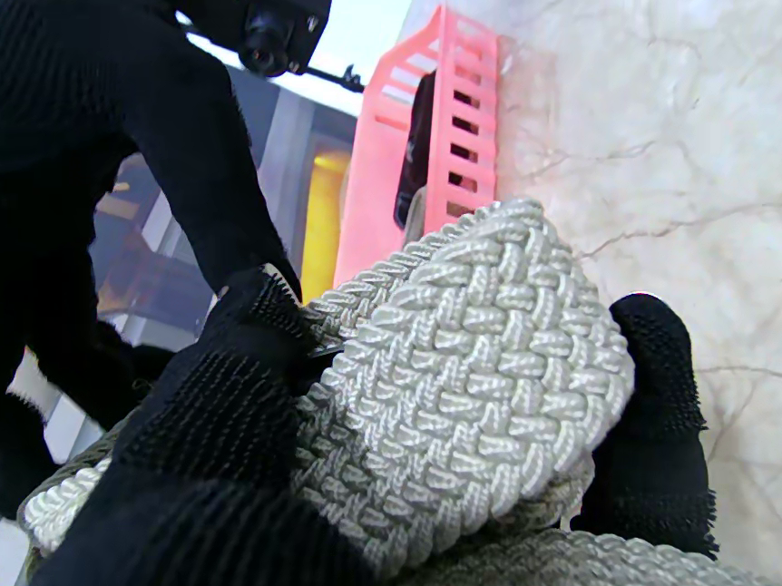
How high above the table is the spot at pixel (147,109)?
~19.0 cm
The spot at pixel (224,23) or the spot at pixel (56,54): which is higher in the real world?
the spot at pixel (56,54)
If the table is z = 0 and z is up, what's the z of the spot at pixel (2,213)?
~21.6 cm
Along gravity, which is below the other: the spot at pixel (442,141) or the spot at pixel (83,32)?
the spot at pixel (442,141)
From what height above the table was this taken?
~16.5 cm
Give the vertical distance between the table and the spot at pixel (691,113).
~0.0 cm
